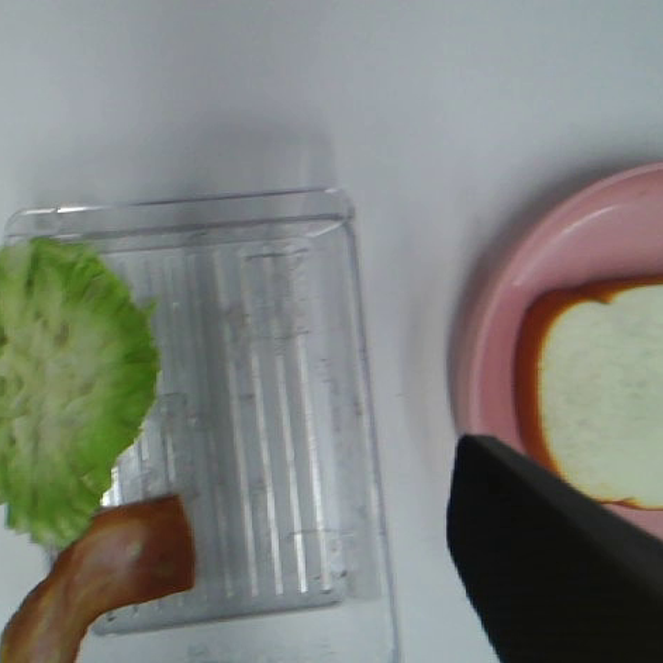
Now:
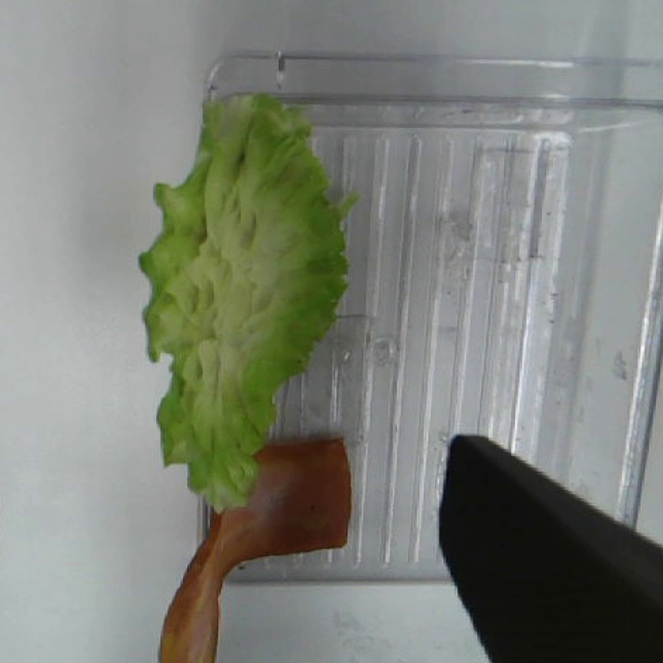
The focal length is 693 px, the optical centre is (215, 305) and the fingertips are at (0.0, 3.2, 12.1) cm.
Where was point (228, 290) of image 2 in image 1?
[44, 380]
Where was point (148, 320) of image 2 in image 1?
out of view
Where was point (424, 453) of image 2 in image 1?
[246, 500]
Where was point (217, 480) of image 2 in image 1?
[41, 528]
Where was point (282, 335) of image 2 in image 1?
[110, 414]
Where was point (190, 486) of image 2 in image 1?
[9, 530]
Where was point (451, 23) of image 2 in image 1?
[200, 172]
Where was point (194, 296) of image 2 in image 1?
[1, 384]
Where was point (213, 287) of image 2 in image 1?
[23, 377]
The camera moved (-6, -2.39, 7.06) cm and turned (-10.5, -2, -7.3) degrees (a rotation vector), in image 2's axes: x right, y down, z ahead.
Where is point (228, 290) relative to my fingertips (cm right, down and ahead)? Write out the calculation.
Same point in image 1: (44, 380)
Lens distortion: small
Without the rotation = (44, 380) rotated by (10.5, 2, 7.3) degrees = (69, 232)
Shift in x = 69 - 228 = -159 px
Pixels from centre = 69 - 215 = -146 px
Depth = (focal length · move right - pixels from centre · move ahead) / shift = (693 · (-6) - (-146) · 7.06) / (-159) = (-4158 - (-1030.76)) / (-159) = -3127.24 / (-159) = 19.7 cm
Right of the camera = (x - centre x) · depth / focal length = (228 - 215) · 19.7 / 693 = 0.4 cm
Down from the camera = (y - centre y) · depth / focal length = (290 - 305) · 19.7 / 693 = -0.4 cm
Offset = (right, down, depth) - fingertips = (0.4, -0.4, 19.7) - (0.0, 3.2, 12.1) = (0.4, -3.6, 7.6) cm
Is that point where the fingertips would close? no
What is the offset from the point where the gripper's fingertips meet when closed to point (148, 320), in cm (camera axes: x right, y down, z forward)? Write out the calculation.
Same point in image 1: out of view, so can't triangulate
Estimated depth ≈ 15.2 cm
Right of the camera = (x - centre x) · depth / focal length = (148 - 215) · 15.2 / 693 = -1.5 cm
Down from the camera = (y - centre y) · depth / focal length = (320 - 305) · 15.2 / 693 = 0.3 cm
Offset = (right, down, depth) - fingertips = (-1.5, 0.3, 15.2) - (0.0, 3.2, 12.1) = (-1.5, -2.9, 3.1) cm
Is that point where the fingertips would close? no
